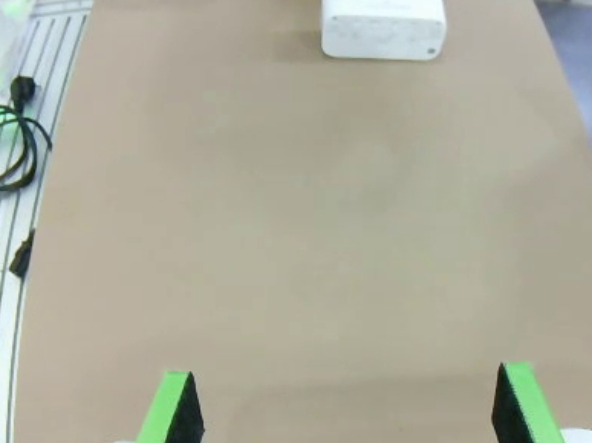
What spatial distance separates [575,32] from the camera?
1.958 meters

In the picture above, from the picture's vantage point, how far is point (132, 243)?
1.687 ft

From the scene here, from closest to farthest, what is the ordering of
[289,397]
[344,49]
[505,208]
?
1. [289,397]
2. [505,208]
3. [344,49]

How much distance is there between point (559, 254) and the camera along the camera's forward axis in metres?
0.505

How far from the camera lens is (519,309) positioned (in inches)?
18.87

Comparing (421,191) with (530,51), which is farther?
(530,51)

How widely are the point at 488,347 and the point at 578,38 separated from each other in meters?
1.949

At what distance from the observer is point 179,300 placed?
487 mm

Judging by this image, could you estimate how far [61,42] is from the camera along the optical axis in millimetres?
828

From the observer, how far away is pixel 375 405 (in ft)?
1.450

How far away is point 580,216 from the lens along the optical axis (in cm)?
52.5

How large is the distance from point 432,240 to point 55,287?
1.175 feet

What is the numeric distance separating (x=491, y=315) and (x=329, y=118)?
0.856ft

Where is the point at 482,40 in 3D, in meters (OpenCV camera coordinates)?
(0.229, -0.226, 0.641)

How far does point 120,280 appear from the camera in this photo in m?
0.496

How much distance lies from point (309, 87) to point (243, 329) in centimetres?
27.7

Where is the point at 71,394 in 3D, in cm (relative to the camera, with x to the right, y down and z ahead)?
(-19.8, 15.0, 44.5)

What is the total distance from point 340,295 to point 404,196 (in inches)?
4.79

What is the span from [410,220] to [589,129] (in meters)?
1.550

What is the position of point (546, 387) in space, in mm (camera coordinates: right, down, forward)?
(220, 148, 444)

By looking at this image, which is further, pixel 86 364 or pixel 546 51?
pixel 546 51

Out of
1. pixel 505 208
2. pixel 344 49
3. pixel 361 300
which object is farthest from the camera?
pixel 344 49

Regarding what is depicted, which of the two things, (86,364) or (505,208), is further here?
(505,208)
